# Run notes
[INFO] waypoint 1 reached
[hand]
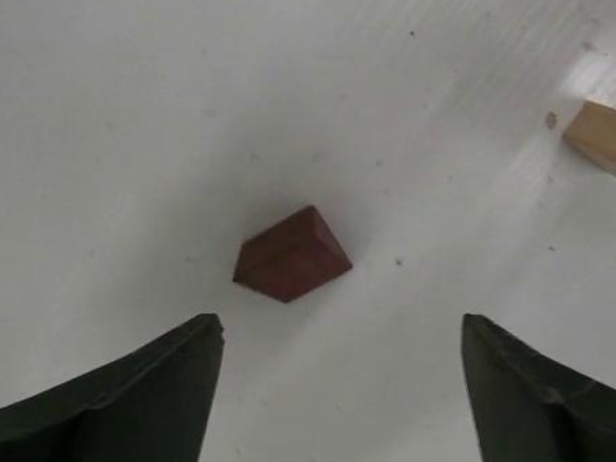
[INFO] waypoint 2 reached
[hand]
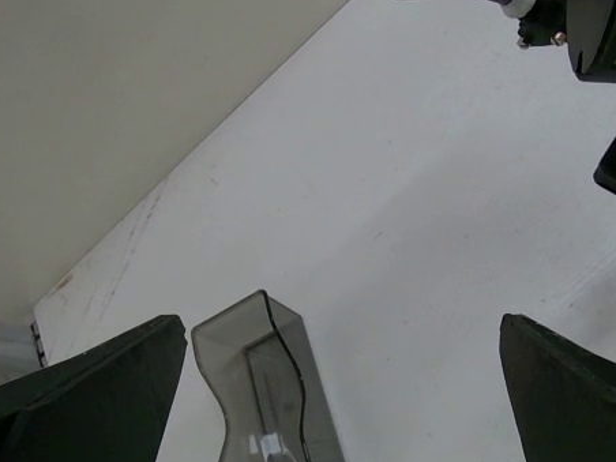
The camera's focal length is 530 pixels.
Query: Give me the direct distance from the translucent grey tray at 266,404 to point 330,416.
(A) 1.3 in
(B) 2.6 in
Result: (B)
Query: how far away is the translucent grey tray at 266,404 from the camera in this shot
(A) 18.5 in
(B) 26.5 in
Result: (A)
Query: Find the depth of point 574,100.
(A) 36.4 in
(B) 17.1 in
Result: (B)
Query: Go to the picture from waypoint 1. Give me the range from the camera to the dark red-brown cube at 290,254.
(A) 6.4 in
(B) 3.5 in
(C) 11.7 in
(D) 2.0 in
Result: (A)
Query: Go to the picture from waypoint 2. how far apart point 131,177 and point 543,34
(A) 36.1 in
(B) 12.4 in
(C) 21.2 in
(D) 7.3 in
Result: (C)
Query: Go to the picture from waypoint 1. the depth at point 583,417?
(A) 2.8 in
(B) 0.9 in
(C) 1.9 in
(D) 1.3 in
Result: (A)
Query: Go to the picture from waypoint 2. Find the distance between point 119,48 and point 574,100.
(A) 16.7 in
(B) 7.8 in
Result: (A)
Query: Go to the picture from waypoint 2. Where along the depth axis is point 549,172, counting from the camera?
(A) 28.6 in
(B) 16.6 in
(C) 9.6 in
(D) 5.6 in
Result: (B)
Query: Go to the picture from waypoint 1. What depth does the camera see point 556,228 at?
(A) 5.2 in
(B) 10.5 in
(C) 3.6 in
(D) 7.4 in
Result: (D)
